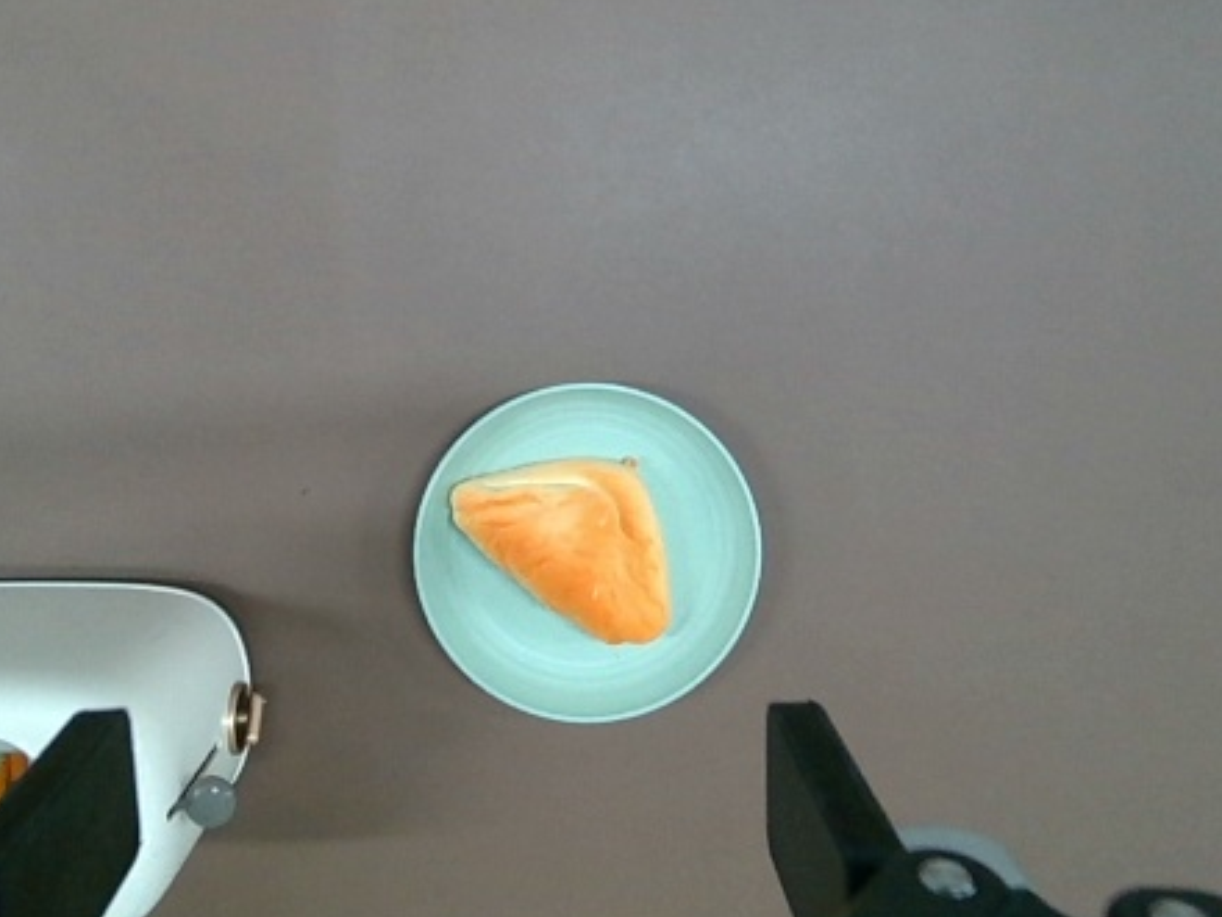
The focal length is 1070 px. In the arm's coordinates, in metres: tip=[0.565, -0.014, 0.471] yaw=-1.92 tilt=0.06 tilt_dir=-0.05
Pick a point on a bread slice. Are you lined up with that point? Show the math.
Bread slice: pixel (567, 523)
Where the gripper would land: (531, 362)
Offset right in the picture: about 0.019 m
Offset up in the picture: about -0.087 m
Picture right, in the arm's axes = (cos(yaw), sin(yaw)) = (cos(-1.92), sin(-1.92)) = (-0.342, -0.940)
Picture up, in the arm's axes = (-sin(yaw), cos(yaw)) = (0.940, -0.342)
Move = offset right * picture right + offset up * picture up = 0.019 * (-0.342, -0.940) + (-0.087) * (0.940, -0.342) = (-0.088, 0.012) m
Goal = tip + move = (0.565, -0.014) + (-0.088, 0.012) = (0.477, -0.002) m
Distance to move = sqrt((-0.088)^2 + 0.012^2) = 0.089 m
Lined up (within 0.02 m)? 0.089 >= 0.02, so no
